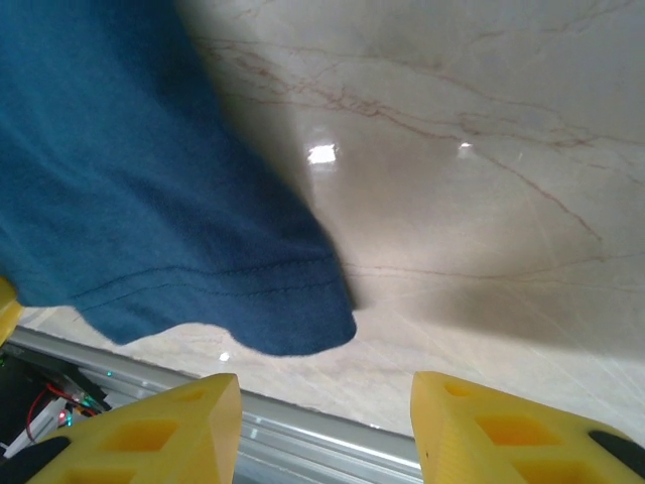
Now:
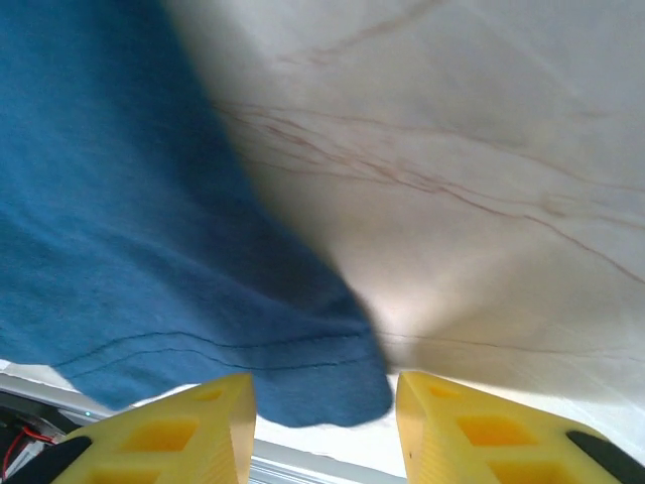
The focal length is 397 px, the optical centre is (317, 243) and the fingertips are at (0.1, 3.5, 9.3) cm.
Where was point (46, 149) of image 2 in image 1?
[57, 78]
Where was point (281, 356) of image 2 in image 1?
[255, 281]
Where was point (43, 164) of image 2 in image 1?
[56, 95]
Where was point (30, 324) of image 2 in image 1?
[48, 256]
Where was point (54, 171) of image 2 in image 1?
[65, 102]
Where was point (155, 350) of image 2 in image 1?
[155, 286]
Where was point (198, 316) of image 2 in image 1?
[187, 245]
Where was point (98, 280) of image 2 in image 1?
[106, 217]
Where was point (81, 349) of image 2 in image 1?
[91, 283]
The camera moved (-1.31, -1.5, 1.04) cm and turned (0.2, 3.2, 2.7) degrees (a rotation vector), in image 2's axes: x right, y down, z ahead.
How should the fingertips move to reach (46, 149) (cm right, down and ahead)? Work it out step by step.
Match in image 1: (57, 78)
Lens distortion: small
Corrected for the turn = (57, 78) rotated by (-0.2, -3.2, -2.7) degrees = (17, 86)
Shift in y = 86 - 149 = -63 px
Pixels from centre = 86 - 243 = -157 px
Depth = (focal length × move down - pixels from centre × move ahead) / shift = (397 × (-1.5) - (-157) × 1.04) / (-63) = (-595.5 - (-163.28)) / (-63) = -432.22 / (-63) = 6.9 cm
Right of the camera = (x - centre x) × depth / focal length = (46 - 317) × 6.9 / 397 = -4.7 cm
Down from the camera = (y - centre y) × depth / focal length = (149 - 243) × 6.9 / 397 = -1.6 cm
From the fingertips = (right, down, depth) - fingertips = (-4.7, -1.6, 6.9) - (0.1, 3.5, 9.3) = (-4.8, -5.1, -2.4) cm
Is that point where the fingertips would close? no
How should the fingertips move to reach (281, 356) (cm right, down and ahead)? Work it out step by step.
Match in image 1: (255, 281)
Lens distortion: small
Corrected for the turn = (255, 281) rotated by (-0.2, -3.2, -2.7) degrees = (234, 286)
Shift in y = 286 - 356 = -70 px
Pixels from centre = 286 - 243 = 43 px
Depth = (focal length × move down - pixels from centre × move ahead) / shift = (397 × (-1.5) - 43 × 1.04) / (-70) = (-595.5 - 44.72) / (-70) = -640.22 / (-70) = 9.1 cm
Right of the camera = (x - centre x) × depth / focal length = (281 - 317) × 9.1 / 397 = -0.8 cm
Down from the camera = (y - centre y) × depth / focal length = (356 - 243) × 9.1 / 397 = 2.6 cm
From the fingertips = (right, down, depth) - fingertips = (-0.8, 2.6, 9.1) - (0.1, 3.5, 9.3) = (-0.9, -0.9, -0.2) cm
Is that point where the fingertips would close? yes
